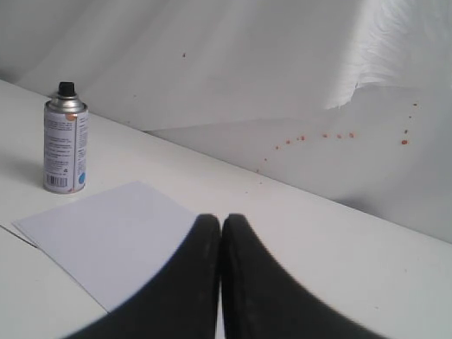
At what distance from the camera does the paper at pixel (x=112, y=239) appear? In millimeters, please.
Its depth is about 550 millimeters.
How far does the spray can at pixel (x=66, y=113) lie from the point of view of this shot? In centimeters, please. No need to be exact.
58 centimeters, roughly.
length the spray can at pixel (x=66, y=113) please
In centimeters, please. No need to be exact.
Roughly 16 centimeters.
